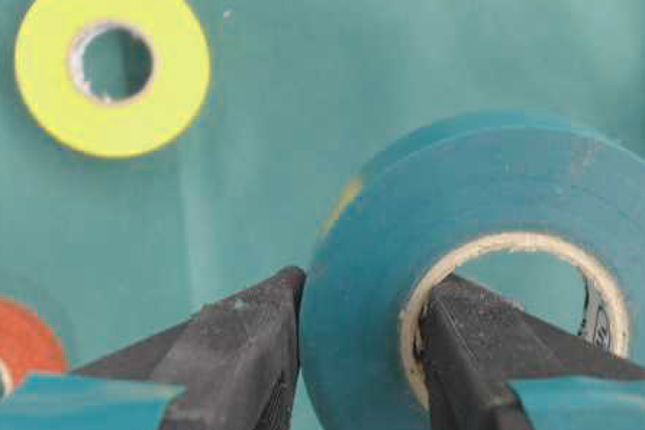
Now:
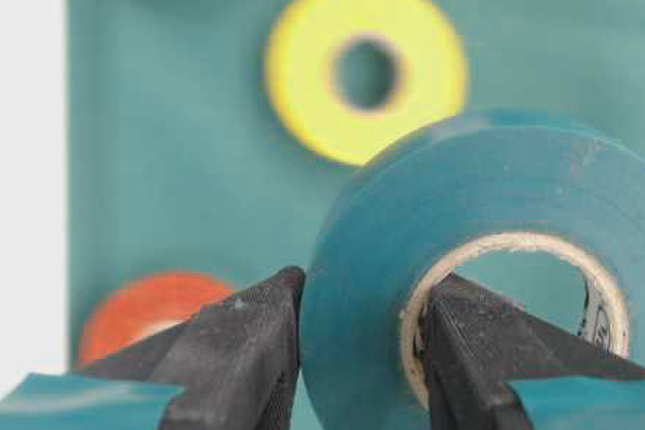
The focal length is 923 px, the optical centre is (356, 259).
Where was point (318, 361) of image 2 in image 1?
moved
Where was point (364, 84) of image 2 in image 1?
[117, 73]
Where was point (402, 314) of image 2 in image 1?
moved
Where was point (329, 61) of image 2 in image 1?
[70, 57]
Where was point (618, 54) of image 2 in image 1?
[374, 5]
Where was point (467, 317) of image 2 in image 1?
on the gripper
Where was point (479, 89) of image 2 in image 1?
[238, 62]
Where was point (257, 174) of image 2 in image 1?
[26, 183]
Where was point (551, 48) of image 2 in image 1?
[305, 9]
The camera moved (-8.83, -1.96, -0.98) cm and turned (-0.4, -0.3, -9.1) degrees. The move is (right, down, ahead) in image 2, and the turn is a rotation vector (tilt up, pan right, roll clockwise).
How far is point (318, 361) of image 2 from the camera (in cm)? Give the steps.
Same point in image 1: it moved, so can't triangulate
Depth by eye: about 14.6 cm
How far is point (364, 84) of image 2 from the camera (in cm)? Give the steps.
Same point in image 1: (117, 73)
Lens distortion: small
Without the rotation = (117, 73) rotated by (0.4, 0.3, 9.1) degrees = (155, 31)
Shift in x = 155 - 364 = -209 px
Pixels from centre = 155 - 356 = -201 px
Depth = (focal length * move right - pixels from centre * move ahead) / shift = (923 * (-8.83) - (-201) * (-0.98)) / (-209) = (-8150.09 - 196.98) / (-209) = -8347.07 / (-209) = 39.9 cm
